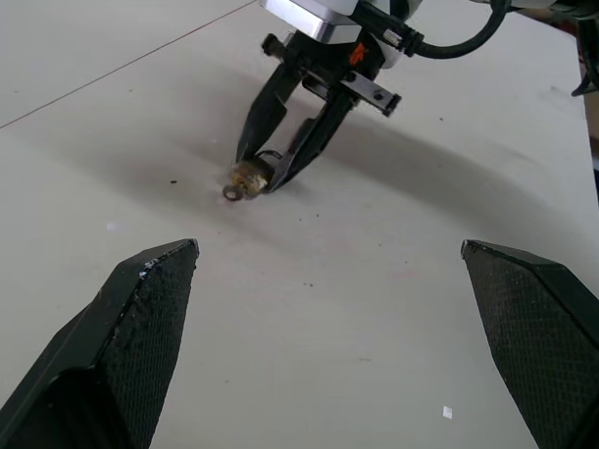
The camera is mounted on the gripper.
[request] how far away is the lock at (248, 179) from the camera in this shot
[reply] 0.233 metres
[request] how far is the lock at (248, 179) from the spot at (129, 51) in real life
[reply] 0.165 metres
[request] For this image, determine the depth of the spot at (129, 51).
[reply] 0.300 metres
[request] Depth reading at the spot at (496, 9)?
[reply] 0.204 metres
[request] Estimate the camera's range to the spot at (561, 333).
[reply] 0.065 metres
